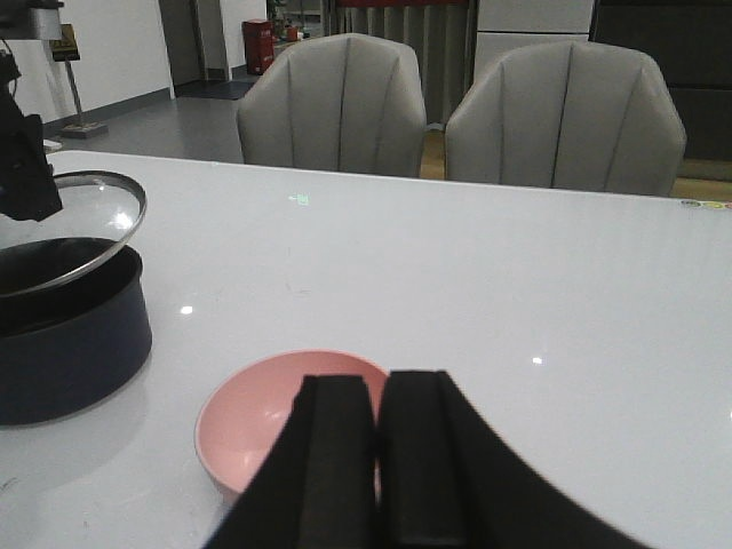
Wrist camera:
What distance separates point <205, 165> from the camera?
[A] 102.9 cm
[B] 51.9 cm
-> [A] 102.9 cm
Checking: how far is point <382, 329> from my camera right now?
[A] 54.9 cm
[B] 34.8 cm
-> [A] 54.9 cm
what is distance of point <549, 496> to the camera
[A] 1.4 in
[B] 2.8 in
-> [B] 2.8 in
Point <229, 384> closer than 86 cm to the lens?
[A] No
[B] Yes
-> [B] Yes
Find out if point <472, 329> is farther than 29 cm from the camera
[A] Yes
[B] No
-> [A] Yes
